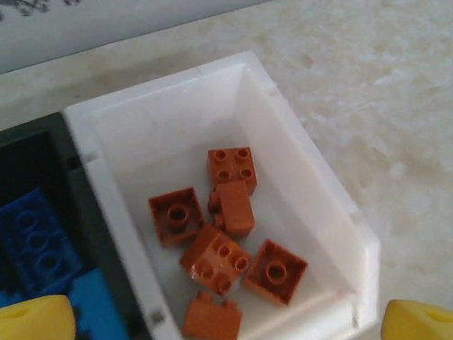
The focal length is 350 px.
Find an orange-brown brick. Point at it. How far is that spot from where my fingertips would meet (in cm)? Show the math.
Where the fingertips would meet: pixel (227, 316), depth ≈ 9.4 cm
Orange-brown brick: pixel (213, 260), depth ≈ 21.7 cm
Ahead = object depth - fingertip depth = 21.7 - 9.4 = 12.3 cm
Right of the fingertips ≈ -0.7 cm
Down from the fingertips ≈ 1.0 cm
Total distance = sqrt(ahead^2 + right^2 + down^2) = sqrt(12.3^2 + (-0.7)^2 + 1.0^2) = 12.4 cm
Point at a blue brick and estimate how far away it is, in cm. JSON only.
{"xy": [44, 257], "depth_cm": 21.4}
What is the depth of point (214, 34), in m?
0.34
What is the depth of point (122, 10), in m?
0.31
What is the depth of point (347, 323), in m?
0.21
